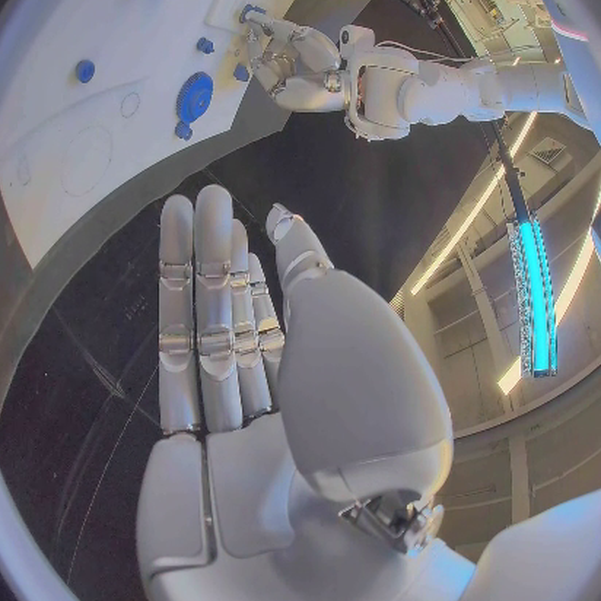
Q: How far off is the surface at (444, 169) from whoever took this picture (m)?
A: 0.923 m.
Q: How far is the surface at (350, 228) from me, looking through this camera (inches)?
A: 45.5 in.
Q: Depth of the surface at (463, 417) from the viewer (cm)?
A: 190.8 cm.
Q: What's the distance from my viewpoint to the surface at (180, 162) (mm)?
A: 283 mm.
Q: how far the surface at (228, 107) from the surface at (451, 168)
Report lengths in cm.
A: 131.5 cm.
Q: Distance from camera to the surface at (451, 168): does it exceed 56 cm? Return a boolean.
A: True
